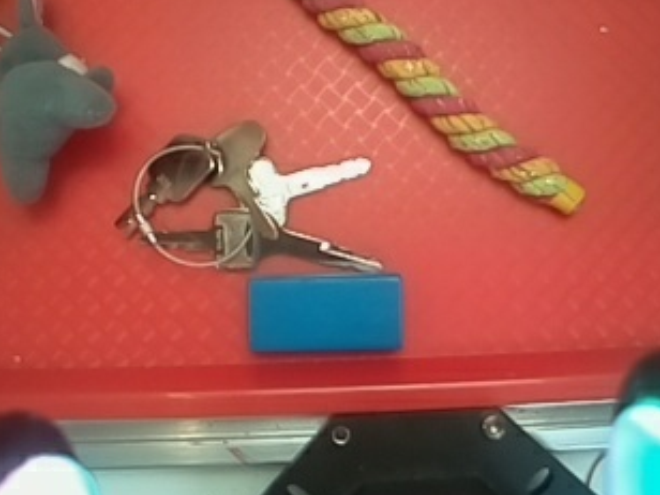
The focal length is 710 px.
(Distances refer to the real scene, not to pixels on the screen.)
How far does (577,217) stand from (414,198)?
6.9 centimetres

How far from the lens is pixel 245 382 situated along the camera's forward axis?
28.1 cm

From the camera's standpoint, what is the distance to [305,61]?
29.3cm

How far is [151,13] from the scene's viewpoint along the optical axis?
0.295 m

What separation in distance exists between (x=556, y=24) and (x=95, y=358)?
238mm

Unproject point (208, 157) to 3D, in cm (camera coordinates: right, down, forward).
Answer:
(-4.9, -3.6, 28.7)

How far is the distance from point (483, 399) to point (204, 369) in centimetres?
11.1

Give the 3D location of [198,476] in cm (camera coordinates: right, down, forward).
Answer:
(-5.3, 9.3, 29.1)

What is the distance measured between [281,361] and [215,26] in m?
0.141

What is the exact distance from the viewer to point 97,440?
0.955ft

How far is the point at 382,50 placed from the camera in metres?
0.280

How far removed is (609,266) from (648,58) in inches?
3.60

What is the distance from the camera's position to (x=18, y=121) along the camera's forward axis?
0.846 feet

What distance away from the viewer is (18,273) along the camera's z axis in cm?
29.3

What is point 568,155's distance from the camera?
291 mm

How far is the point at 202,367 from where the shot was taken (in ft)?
0.951

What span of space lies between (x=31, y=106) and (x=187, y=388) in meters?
0.121

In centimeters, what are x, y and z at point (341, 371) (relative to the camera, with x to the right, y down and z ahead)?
(0.4, 4.9, 28.2)
